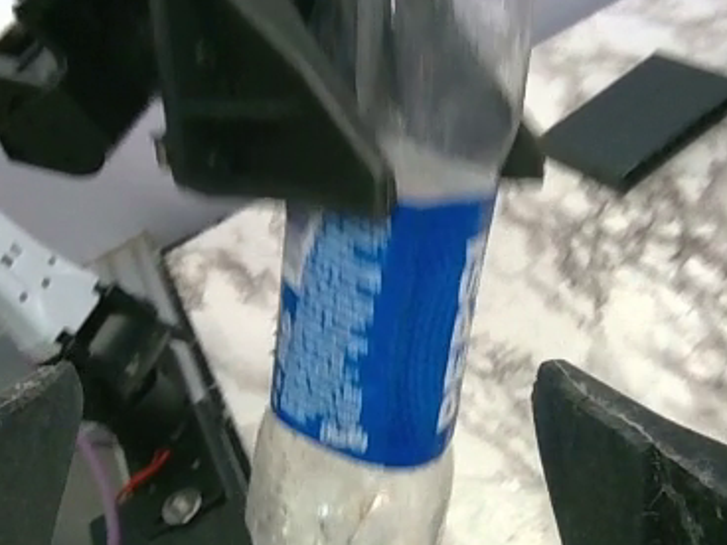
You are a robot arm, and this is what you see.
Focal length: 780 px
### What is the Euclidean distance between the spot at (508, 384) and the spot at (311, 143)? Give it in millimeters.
I'd say 427 mm.

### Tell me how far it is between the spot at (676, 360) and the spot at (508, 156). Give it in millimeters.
Best guess: 415 mm.

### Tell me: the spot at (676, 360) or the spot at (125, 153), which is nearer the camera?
The spot at (676, 360) is the nearer one.

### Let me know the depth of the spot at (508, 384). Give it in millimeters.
The spot at (508, 384) sits about 578 mm away.

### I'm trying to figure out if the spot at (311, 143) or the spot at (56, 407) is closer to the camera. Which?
The spot at (56, 407) is in front.

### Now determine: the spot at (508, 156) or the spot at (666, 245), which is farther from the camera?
I'd go with the spot at (666, 245).

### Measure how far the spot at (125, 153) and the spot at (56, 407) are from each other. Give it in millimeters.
Best guess: 725 mm.

